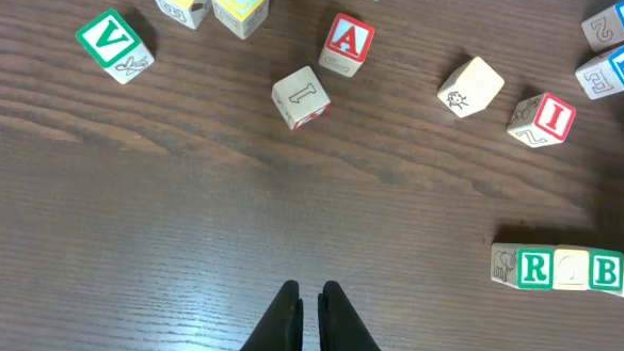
How far away does point x=565, y=112 sit from the point where this was shot?
=> 26.7 centimetres
How far away does point x=317, y=283 sit from the point where this was shot?
=> 26.0 centimetres
How far away does point x=52, y=262 sit from the point where this was shot?
=> 23.3 centimetres
How far away does point x=29, y=309 sit from the point where this was shot?
=> 22.9 centimetres
How far away does point x=328, y=322 sit from the point where this was shot?
=> 7.1 centimetres
How far away does point x=150, y=324 sit from the point where this was shot?
=> 24.0 centimetres
quick q: point x=203, y=81 under 10 centimetres from the cam? Reply YES or NO.
=> NO
Taking depth into account, what's the distance between point x=52, y=262 and point x=328, y=322?
=> 24.6 centimetres
